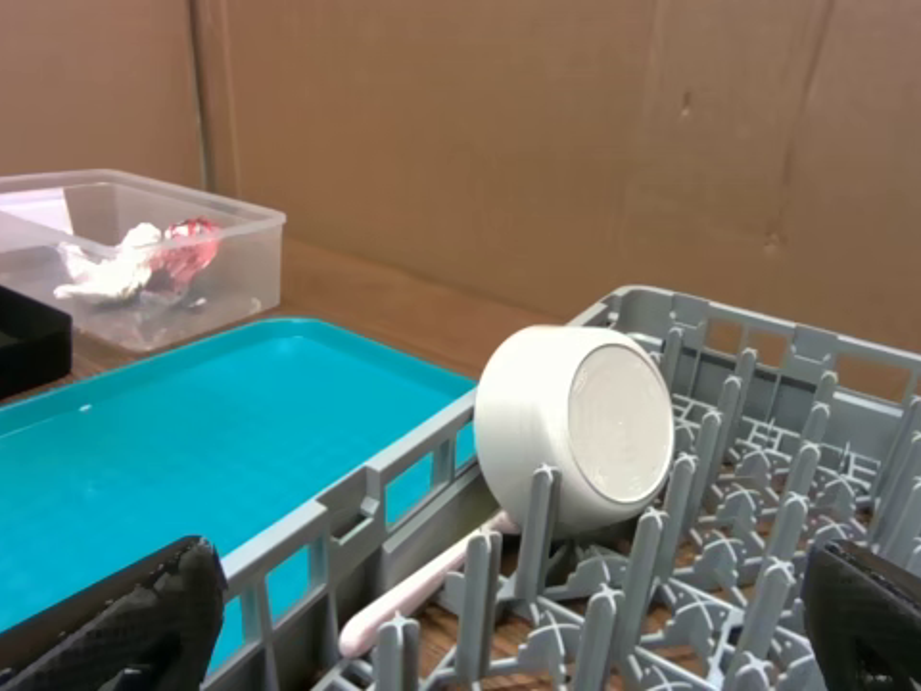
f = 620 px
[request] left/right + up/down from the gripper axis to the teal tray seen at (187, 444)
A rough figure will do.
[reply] Left 225 millimeters / down 169 millimeters
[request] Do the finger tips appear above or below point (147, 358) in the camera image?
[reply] Below
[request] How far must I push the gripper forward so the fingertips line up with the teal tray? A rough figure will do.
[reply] 284 millimeters
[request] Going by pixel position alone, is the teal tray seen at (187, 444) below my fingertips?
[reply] No
